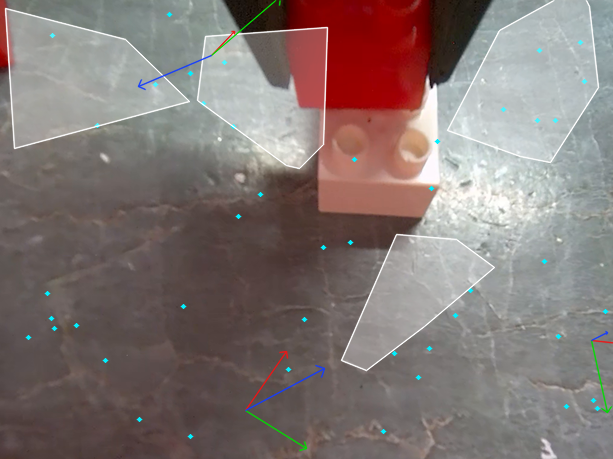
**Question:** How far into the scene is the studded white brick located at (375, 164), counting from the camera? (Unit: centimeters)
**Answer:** 10.5

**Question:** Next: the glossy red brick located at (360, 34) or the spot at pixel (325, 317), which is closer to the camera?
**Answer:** glossy red brick located at (360, 34)

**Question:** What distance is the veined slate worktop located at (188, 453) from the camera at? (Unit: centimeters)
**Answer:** 10.2

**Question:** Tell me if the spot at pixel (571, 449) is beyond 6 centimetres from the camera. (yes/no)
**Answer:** Yes

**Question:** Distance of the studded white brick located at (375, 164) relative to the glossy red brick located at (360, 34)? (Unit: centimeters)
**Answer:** 2.7

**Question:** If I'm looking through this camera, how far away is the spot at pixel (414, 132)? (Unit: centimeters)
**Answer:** 10.4

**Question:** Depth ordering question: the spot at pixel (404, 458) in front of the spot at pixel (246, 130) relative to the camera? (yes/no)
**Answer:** Yes

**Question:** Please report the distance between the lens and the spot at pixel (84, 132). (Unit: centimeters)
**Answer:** 13.6

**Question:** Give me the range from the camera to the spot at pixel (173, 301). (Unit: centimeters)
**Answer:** 11.6

